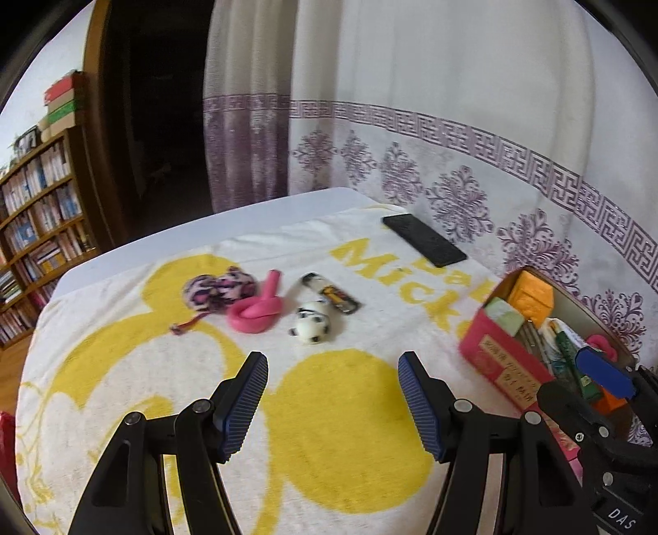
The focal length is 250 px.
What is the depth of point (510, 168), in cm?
26.4
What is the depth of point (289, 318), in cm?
27.6
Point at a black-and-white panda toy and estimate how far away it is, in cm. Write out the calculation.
Location: (311, 327)
Endpoints: (295, 315), (330, 328)
Size in the image = sqrt((330 - 295)**2 + (328 - 315)**2) = 37 px
Physical size ~ 3.7 cm
Distance = focal length * physical size / size in the image = 250 * 3.7 / 37 = 25.0 cm
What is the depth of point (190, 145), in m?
2.575
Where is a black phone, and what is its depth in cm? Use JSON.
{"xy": [423, 238], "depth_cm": 41.2}
